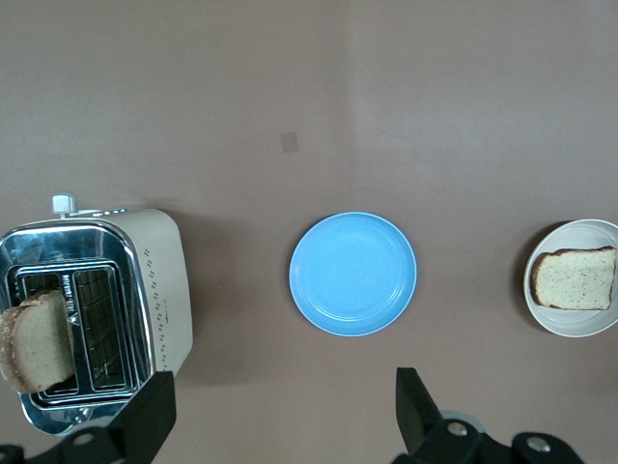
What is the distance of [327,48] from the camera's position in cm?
54.9

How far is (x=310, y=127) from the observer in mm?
565

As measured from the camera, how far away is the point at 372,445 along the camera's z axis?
2.137 ft

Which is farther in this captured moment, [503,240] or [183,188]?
[503,240]

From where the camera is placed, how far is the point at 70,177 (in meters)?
0.555

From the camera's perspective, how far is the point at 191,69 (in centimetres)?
54.2

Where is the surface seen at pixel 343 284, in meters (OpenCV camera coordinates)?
(0.049, 0.077, 0.596)

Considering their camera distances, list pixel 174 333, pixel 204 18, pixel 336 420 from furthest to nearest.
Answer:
pixel 336 420 > pixel 204 18 > pixel 174 333

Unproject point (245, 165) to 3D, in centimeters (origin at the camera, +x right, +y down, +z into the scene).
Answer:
(-10.1, -10.7, 56.8)

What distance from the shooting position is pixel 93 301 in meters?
0.432

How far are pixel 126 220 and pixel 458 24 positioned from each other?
1.772ft

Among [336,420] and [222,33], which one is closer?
[222,33]

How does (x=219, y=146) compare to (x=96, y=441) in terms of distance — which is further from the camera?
(x=219, y=146)

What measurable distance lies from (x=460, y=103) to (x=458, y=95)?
13mm

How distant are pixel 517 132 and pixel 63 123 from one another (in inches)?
27.09

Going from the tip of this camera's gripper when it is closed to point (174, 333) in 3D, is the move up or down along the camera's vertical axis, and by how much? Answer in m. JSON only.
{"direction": "down", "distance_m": 0.067}

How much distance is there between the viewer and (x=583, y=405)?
26.10 inches

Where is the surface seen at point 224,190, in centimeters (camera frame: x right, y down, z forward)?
(-13.4, -6.9, 57.1)

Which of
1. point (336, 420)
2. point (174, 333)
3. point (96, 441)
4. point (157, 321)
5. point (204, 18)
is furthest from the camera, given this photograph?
point (336, 420)

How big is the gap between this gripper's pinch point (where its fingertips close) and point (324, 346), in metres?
0.471

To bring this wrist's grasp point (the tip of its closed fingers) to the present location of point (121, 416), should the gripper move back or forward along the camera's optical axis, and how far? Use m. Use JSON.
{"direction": "back", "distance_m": 0.048}

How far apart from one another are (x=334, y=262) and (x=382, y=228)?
0.301ft

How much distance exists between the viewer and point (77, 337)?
0.410 meters

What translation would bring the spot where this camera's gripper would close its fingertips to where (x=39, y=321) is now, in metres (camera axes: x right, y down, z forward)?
(-0.277, 0.027, 0.226)

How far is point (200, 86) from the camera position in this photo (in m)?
0.547

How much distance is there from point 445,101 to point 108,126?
50.7cm

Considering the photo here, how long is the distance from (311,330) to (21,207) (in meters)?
0.481
